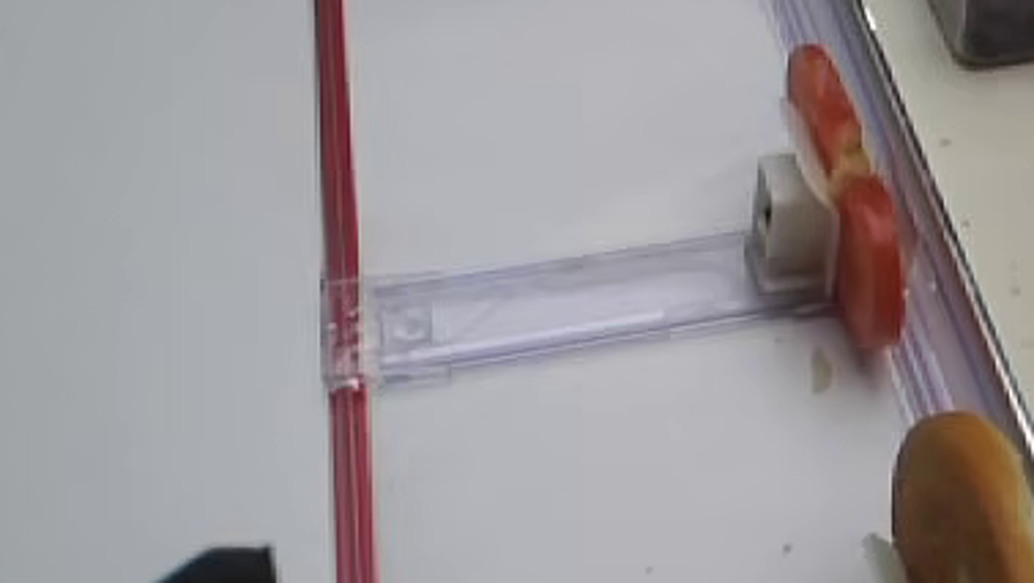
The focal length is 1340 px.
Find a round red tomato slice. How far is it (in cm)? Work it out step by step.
Position in the image: (868, 266)
Edge pixels: (869, 179), (869, 351)
Span in the image = 351 − 179 = 172 px
Real span ≈ 4.7 cm
Distance = focal length × real span / span in the image = 1340 × 4.7 / 172 = 36.6 cm
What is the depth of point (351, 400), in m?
0.394
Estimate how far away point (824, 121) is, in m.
0.377
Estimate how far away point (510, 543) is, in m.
0.367
